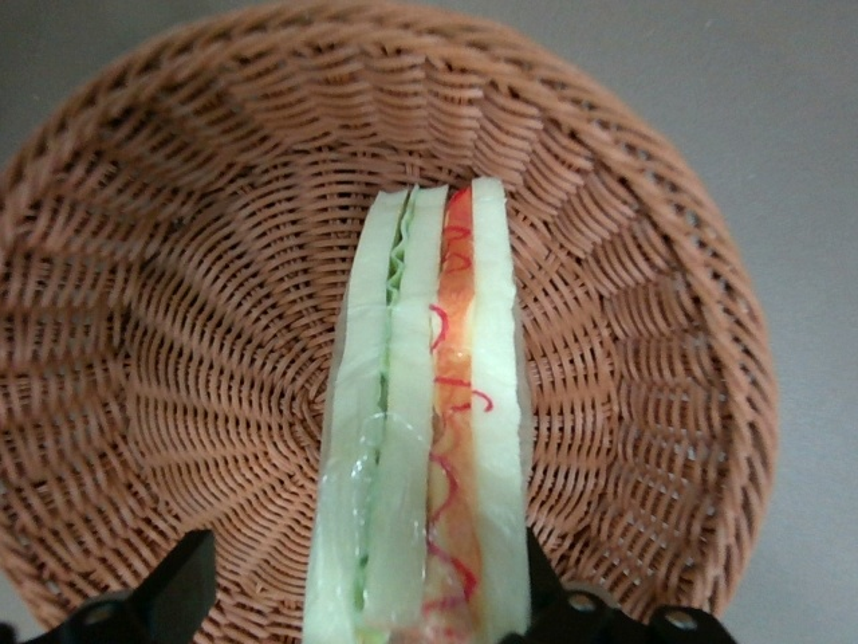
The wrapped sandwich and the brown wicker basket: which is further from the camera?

the brown wicker basket

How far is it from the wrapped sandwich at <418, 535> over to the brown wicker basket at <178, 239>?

6.4 in

